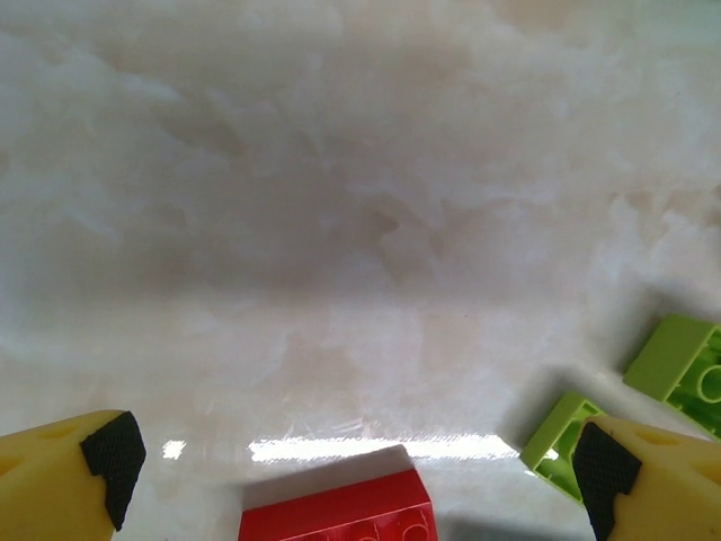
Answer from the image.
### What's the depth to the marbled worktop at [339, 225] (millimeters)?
148 millimetres

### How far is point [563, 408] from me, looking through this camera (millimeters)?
158 millimetres

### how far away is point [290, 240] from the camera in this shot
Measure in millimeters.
146 millimetres

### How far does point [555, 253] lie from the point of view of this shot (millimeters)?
159 millimetres

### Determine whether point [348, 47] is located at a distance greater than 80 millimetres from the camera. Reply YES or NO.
YES

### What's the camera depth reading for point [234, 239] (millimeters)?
144 millimetres

